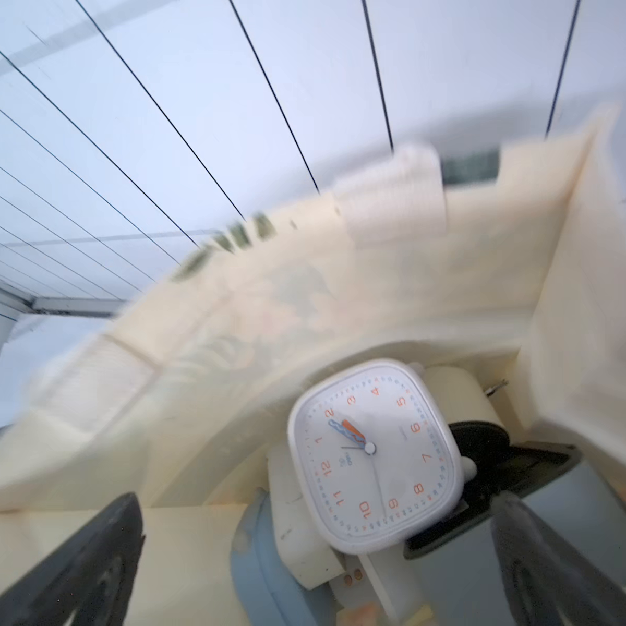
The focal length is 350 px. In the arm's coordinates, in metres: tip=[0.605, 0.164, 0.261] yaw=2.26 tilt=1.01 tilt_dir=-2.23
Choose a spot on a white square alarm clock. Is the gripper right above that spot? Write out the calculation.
White square alarm clock: at (377, 455)
Going straight down, the gripper lands at: (382, 516)
Error right in the picture ≈ 0.000 m
Error up in the picture ≈ 0.026 m
Picture right, in the arm's axes = (cos(yaw), sin(yaw)) = (cos(2.26), sin(2.26)) = (-0.636, 0.772)
Picture up, in the arm's axes = (-sin(yaw), cos(yaw)) = (-0.772, -0.636)
Move = error right * picture right + error up * picture up = 0.000 * (-0.636, 0.772) + 0.026 * (-0.772, -0.636) = (-0.020, -0.017) m
Target = tip + move = (0.605, 0.164) + (-0.020, -0.017) = (0.585, 0.147) m
Distance to move = sqrt((-0.020)^2 + (-0.017)^2) = 0.026 m
Lined up (within 0.02 m)? 0.026 >= 0.02, so no
